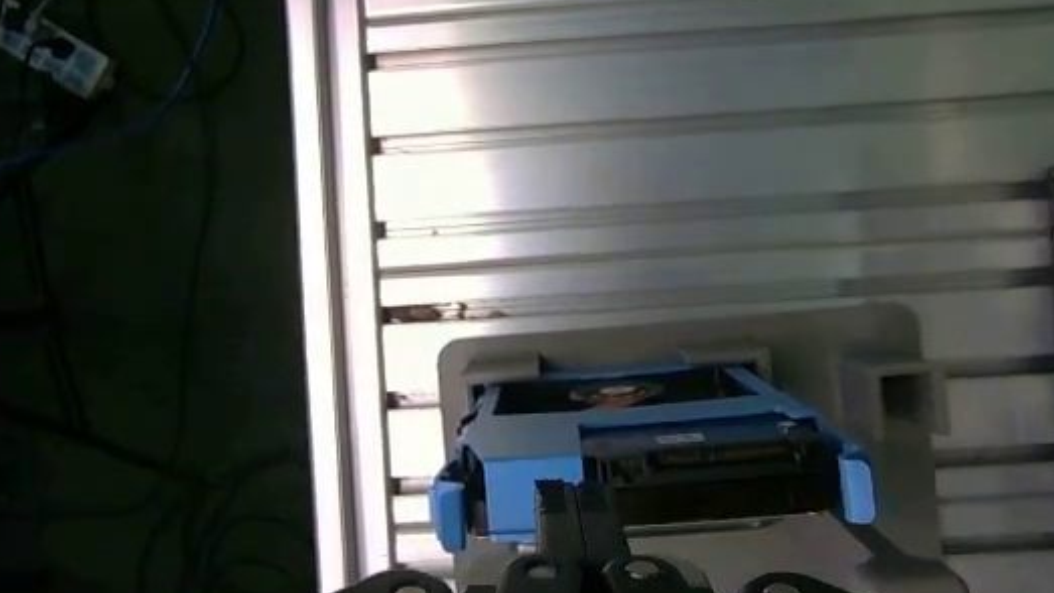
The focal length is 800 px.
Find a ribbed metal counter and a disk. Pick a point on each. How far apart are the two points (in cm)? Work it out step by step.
Ribbed metal counter: at (678, 21), depth ≈ 37.2 cm
Disk: at (678, 458), depth ≈ 21.4 cm
Gap in the image plane ≈ 15.9 cm
Depth gap = 37.2 − 21.4 = 15.8 cm
Total distance = √(gap in the image plane² + depth gap²) = √(15.9² + 15.8²) = 22.4 cm
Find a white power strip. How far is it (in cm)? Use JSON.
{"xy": [41, 45], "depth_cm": 120.8}
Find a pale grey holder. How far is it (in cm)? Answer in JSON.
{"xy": [889, 384], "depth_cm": 34.2}
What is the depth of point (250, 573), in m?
1.207
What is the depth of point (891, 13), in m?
0.368
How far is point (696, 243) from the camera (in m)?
0.369
